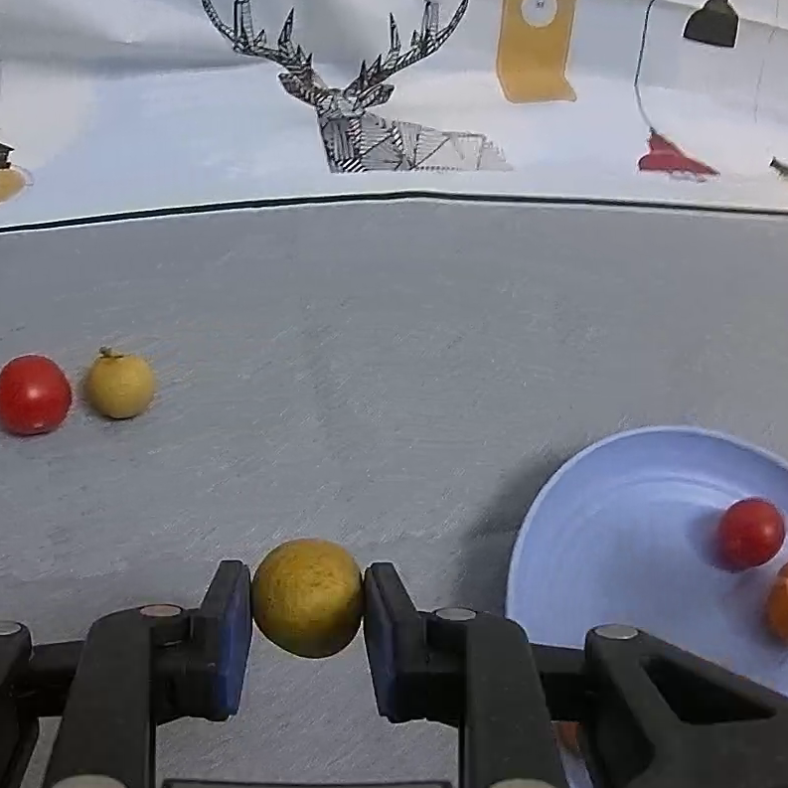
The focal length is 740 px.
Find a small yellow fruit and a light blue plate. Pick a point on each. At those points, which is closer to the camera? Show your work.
Small yellow fruit: at (306, 581), depth ~ 13.6 cm
Light blue plate: at (615, 537), depth ~ 28.2 cm
Compare the depths: 13.6 < 28.2
Closer: small yellow fruit
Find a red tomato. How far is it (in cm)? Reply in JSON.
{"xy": [753, 528], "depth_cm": 27.0}
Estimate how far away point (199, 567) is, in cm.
26.0
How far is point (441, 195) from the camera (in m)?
0.42
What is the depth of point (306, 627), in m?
0.13
